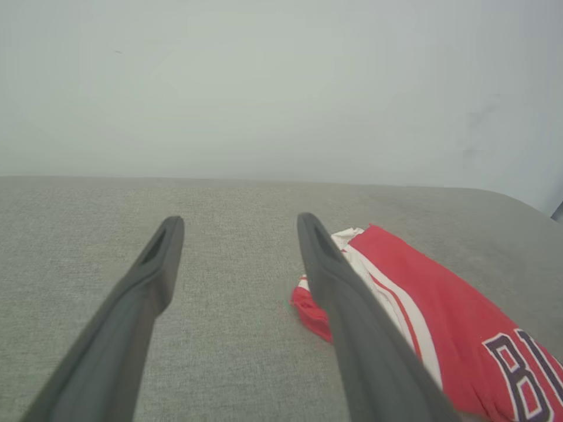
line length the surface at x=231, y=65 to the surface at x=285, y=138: 18.9 cm
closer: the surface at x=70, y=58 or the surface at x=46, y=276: the surface at x=46, y=276
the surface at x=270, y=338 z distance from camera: 23.5 cm
